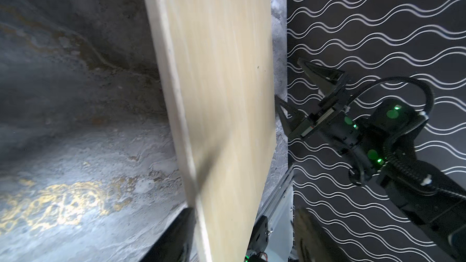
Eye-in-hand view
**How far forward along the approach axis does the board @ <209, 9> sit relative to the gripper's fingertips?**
2.7 in

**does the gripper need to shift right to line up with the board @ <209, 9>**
no

